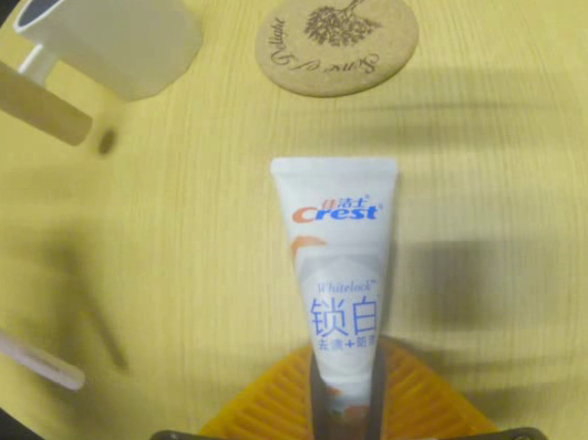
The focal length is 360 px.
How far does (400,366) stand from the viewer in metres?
0.118

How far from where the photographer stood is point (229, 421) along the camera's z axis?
89 millimetres

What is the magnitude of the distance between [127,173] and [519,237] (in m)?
0.235

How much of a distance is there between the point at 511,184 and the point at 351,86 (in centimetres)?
10.2

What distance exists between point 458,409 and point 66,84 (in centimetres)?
39.1

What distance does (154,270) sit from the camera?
0.198 meters

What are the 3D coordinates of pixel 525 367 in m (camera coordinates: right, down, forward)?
(0.108, 0.084, 0.131)

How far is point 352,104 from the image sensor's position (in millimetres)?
180

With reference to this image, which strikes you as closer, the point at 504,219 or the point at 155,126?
the point at 504,219

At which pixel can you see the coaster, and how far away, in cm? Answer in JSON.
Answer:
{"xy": [336, 39], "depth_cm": 18.4}

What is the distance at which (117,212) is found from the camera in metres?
0.214

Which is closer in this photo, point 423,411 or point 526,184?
point 423,411

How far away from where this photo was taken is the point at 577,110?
14.2 cm

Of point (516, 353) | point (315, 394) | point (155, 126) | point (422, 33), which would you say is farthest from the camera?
point (155, 126)

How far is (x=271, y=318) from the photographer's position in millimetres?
173

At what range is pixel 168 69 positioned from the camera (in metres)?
0.210

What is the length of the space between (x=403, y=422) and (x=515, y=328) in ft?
0.300

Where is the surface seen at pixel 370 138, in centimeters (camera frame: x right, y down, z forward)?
(3.8, -4.7, 17.4)
